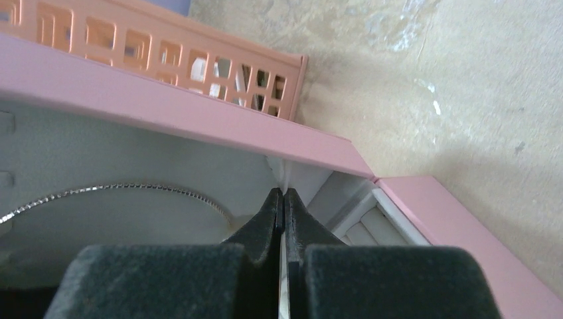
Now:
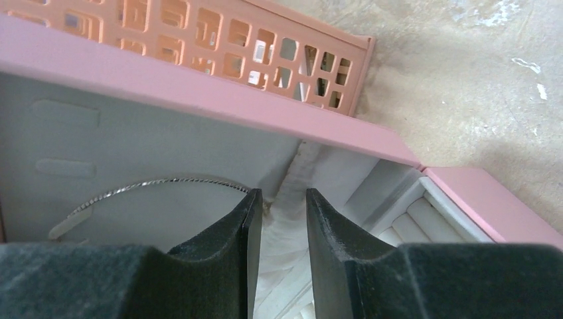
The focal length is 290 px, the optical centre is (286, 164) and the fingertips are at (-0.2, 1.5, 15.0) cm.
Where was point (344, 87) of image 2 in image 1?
[281, 101]
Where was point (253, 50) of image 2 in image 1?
[188, 69]
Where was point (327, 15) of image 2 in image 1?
[266, 36]
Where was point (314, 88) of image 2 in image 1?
[250, 103]
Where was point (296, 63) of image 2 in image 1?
[230, 80]
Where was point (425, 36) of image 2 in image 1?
[348, 57]
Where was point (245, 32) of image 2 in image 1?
[177, 52]
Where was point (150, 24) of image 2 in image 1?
[74, 45]
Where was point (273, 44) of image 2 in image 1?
[206, 63]
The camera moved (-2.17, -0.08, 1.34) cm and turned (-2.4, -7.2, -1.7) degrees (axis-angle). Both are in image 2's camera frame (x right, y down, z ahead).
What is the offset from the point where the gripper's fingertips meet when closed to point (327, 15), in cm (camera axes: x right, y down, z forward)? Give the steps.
Match in image 1: (266, 36)
Lens distortion: small, but there's too little parallax to triangulate reliably
Depth ≈ 30.4 cm
Right of the camera ≈ 4.3 cm
Down from the camera ≈ -15.8 cm
From the fingertips = (right, down, depth) − fingertips = (4.3, -15.8, 30.4) − (-0.2, 1.5, 15.0) = (4.5, -17.3, 15.4) cm
Between the fingers? no
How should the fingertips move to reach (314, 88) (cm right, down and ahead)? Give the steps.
Match in image 1: (250, 103)
Lens distortion: small
Corrected for the turn = (250, 103) rotated by (2.4, 7.2, 1.7) degrees = (288, 90)
Parallax in x = 288 − 314 = -26 px
Pixels from centre = 288 − 286 = 2 px
Depth = (focal length × move right − pixels from centre × move ahead) ÷ parallax = (290 × (-2.17) − 2 × 1.34) ÷ (-26) = (-629.3 − 2.68) ÷ (-26) = -631.98 ÷ (-26) = 24.3 cm
Right of the camera = (x − centre x) × depth ÷ focal length = (314 − 286) × 24.3 ÷ 290 = 2.3 cm
Down from the camera = (y − centre y) × depth ÷ focal length = (88 − 164) × 24.3 ÷ 290 = -6.4 cm
From the fingertips = (right, down, depth) − fingertips = (2.3, -6.4, 24.3) − (-0.2, 1.5, 15.0) = (2.5, -7.9, 9.3) cm
Between the fingers? no
